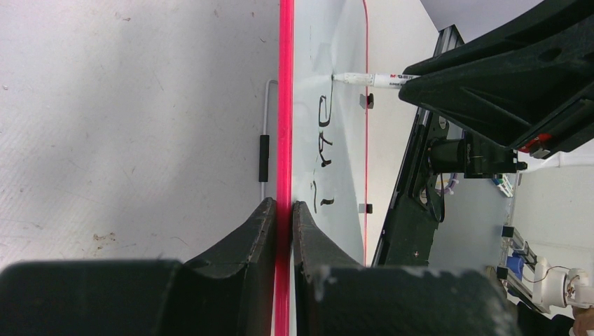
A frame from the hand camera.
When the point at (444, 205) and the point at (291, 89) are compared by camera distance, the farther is the point at (444, 205).
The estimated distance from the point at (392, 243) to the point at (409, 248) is 5.2 centimetres.
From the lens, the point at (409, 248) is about 53.0 centimetres away.
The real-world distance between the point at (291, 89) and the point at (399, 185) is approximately 43.2 centimetres.
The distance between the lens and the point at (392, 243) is 50.0 centimetres.
